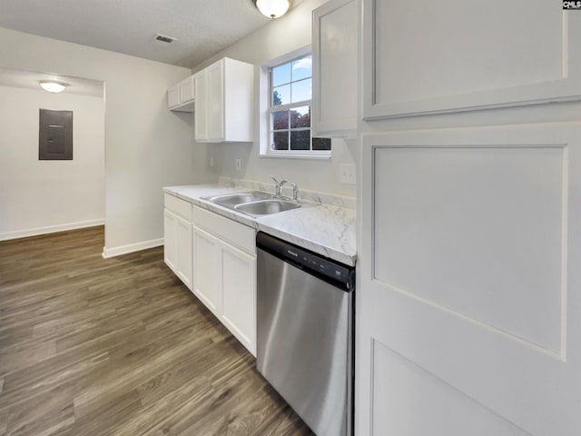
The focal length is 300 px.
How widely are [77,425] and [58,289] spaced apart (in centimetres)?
188

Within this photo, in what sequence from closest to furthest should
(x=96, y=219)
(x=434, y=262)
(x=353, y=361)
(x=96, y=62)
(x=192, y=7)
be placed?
(x=434, y=262), (x=353, y=361), (x=192, y=7), (x=96, y=62), (x=96, y=219)

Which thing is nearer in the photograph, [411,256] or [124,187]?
[411,256]

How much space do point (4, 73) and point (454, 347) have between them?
493 cm

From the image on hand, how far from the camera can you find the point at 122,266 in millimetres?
3369

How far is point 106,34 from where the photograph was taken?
2.97 metres

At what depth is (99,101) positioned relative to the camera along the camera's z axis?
16.6ft

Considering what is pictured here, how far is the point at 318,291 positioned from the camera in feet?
3.95

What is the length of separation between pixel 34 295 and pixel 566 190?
3.61m

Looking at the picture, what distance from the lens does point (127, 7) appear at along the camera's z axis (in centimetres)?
245

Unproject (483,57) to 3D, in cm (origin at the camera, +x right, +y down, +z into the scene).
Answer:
(45, -37, 69)

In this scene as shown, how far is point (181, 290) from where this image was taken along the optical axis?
9.22 feet

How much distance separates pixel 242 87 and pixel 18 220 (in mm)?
4246

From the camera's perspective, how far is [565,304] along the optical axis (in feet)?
1.98

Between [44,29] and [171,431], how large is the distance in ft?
12.0

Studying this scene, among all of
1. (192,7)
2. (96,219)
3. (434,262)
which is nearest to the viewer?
(434,262)

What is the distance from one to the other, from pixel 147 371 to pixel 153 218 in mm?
2666

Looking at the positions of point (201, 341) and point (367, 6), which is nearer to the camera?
point (367, 6)

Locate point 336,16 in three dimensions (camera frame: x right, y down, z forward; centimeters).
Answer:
(23, -102, 151)

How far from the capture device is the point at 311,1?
221cm

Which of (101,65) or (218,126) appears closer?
(218,126)

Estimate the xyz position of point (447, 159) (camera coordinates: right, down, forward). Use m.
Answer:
(0.41, -0.15, 0.77)

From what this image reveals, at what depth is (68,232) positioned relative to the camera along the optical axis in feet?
15.8
